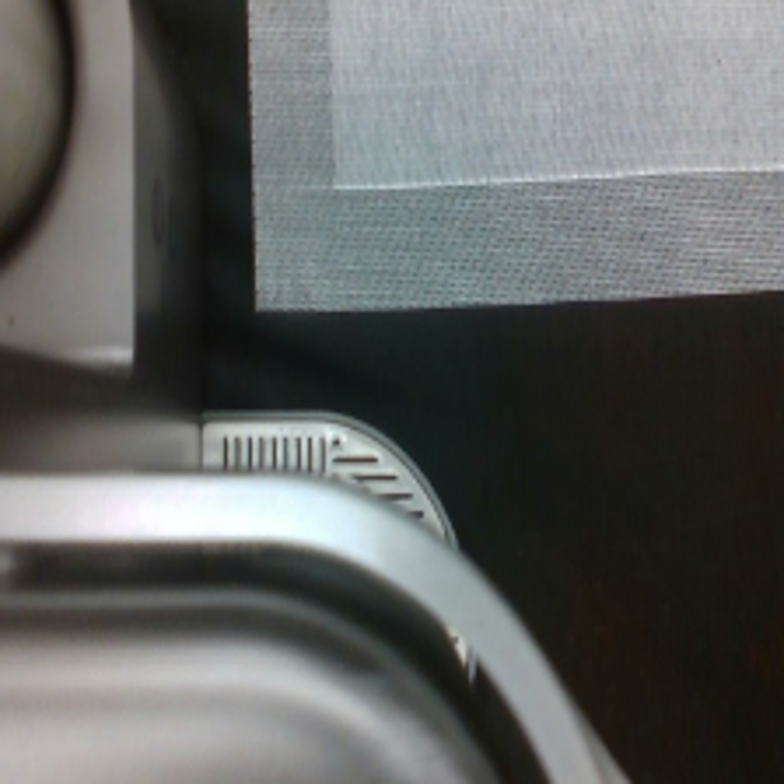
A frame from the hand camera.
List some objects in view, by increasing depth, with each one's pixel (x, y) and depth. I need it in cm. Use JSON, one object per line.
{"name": "white appliance", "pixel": [103, 274], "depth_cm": 29.3}
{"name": "gray woven placemat", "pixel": [407, 152], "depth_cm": 43.6}

